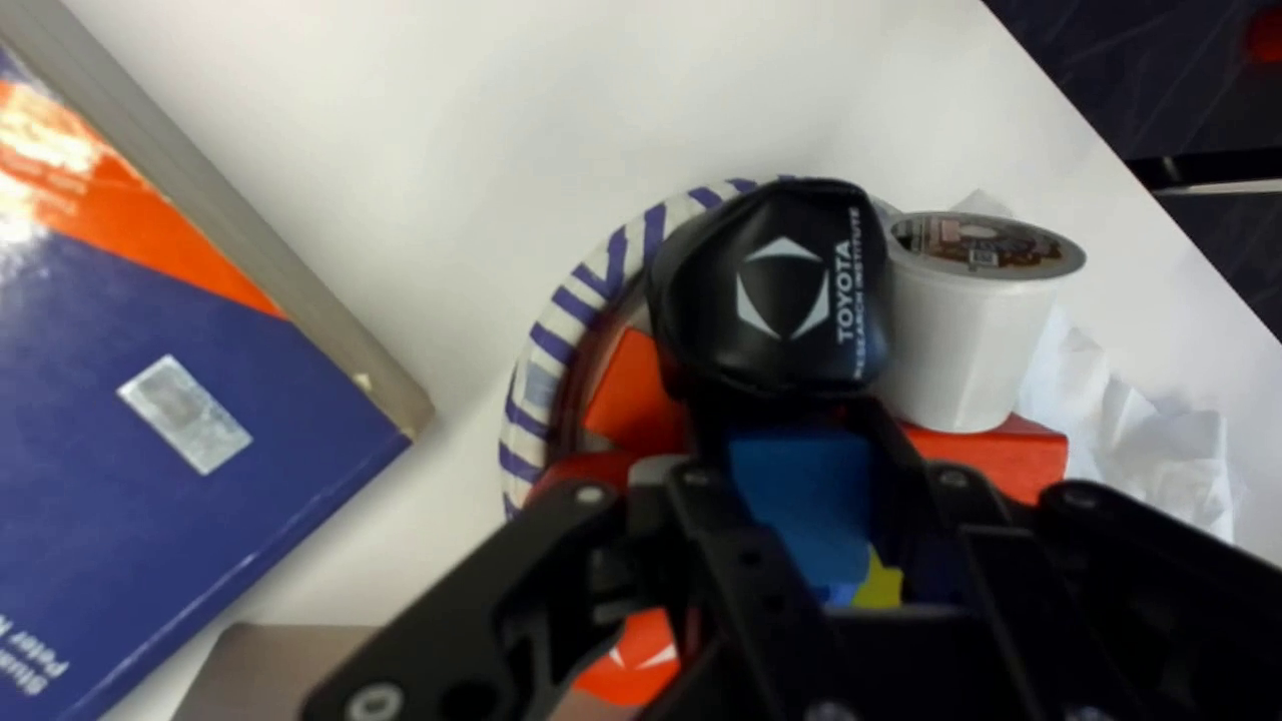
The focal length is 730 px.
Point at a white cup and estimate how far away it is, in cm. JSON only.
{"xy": [982, 266], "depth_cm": 16.8}
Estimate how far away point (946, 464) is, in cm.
13.0
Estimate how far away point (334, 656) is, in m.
0.215
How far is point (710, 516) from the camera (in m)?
0.114
